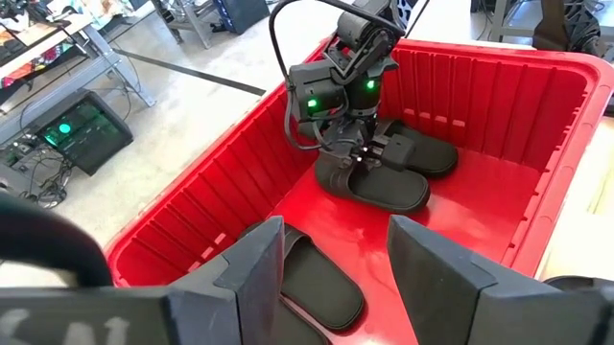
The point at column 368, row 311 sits 46.3 centimetres from the camera.
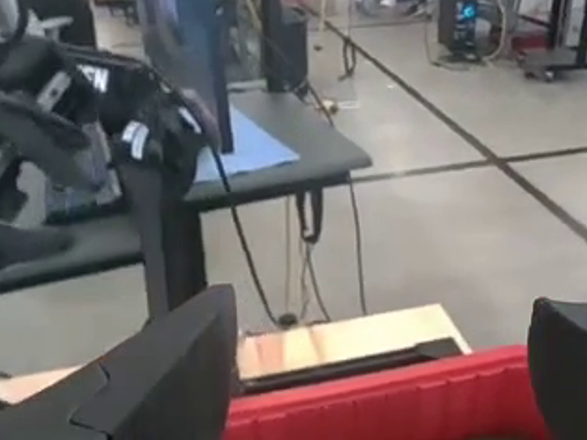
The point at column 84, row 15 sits 333.0 centimetres from the camera.
